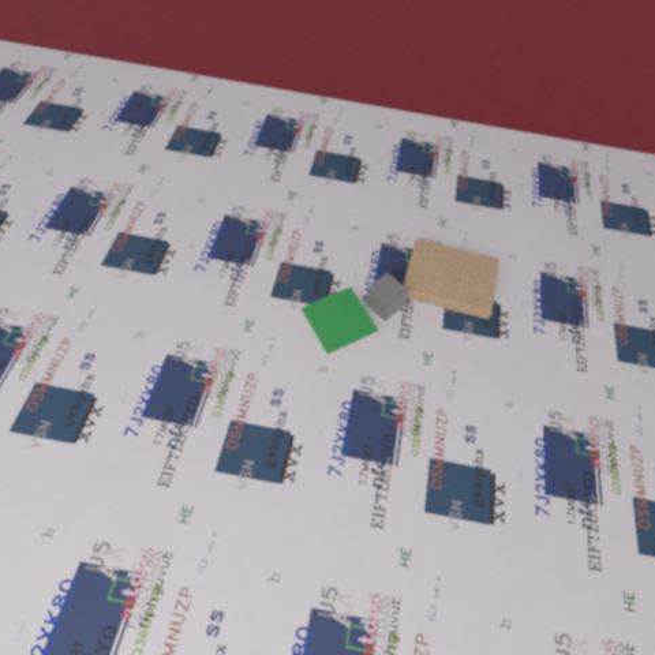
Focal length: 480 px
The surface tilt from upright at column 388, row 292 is 90°.
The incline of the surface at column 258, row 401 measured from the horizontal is 0°.
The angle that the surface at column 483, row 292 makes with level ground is 0°.
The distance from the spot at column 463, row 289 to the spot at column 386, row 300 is 4 in.
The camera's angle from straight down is 29°.
